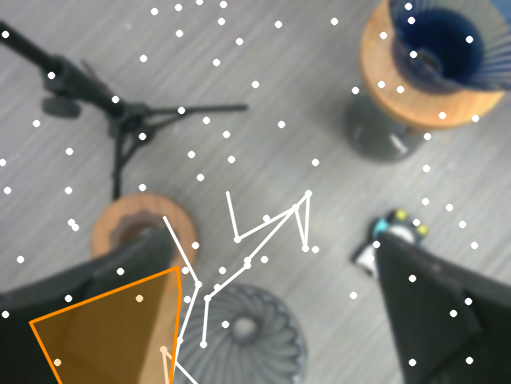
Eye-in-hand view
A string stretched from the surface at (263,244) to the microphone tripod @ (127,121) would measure 17.2 cm.
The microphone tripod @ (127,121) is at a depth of 31.0 cm.
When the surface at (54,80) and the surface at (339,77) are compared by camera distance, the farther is the surface at (339,77).
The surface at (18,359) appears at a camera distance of 6.5 cm.
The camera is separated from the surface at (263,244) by 35.6 cm.
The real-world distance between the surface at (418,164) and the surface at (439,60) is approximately 13.6 cm.
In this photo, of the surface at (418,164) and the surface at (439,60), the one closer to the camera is the surface at (439,60).
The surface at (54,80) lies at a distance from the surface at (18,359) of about 20.7 cm.
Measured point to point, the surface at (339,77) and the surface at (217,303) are 26.1 cm apart.
